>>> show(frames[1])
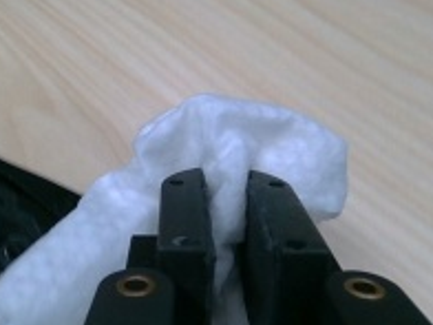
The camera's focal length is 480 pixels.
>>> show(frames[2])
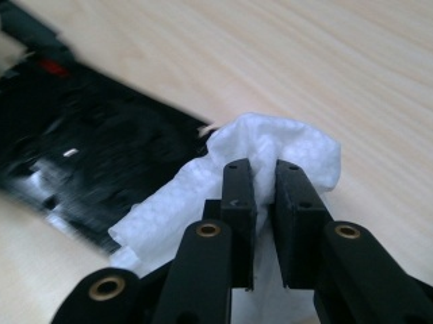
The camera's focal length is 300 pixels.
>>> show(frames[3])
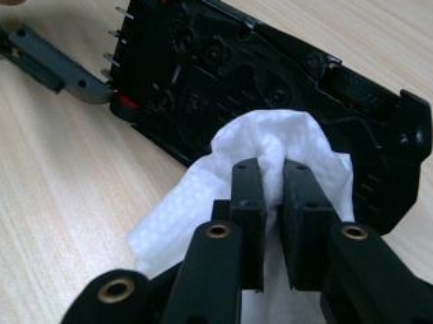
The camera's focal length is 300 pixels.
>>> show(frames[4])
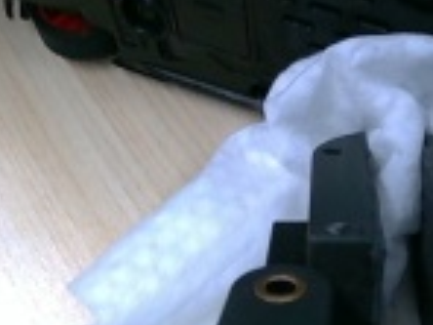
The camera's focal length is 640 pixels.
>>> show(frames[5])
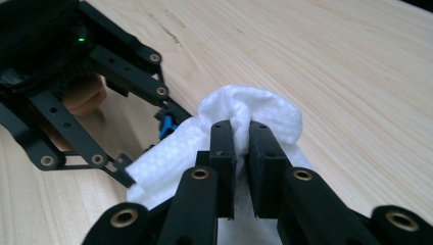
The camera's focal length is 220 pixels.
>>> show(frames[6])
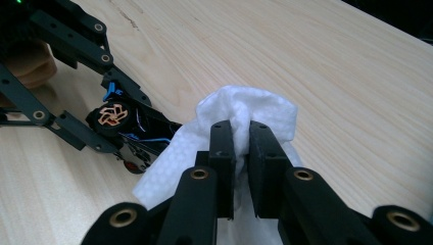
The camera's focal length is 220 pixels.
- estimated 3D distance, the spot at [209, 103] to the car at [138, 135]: 0.079 meters.
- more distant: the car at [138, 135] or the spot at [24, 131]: The spot at [24, 131].
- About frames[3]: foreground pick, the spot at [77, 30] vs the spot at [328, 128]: The spot at [328, 128].
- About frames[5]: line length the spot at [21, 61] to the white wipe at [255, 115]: 0.119 meters.
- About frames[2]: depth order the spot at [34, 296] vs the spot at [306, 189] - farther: The spot at [34, 296].
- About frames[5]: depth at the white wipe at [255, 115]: 0.096 meters.
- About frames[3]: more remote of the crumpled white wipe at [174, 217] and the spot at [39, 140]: The spot at [39, 140].
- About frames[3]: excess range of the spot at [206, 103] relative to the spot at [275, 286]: 0.050 meters.
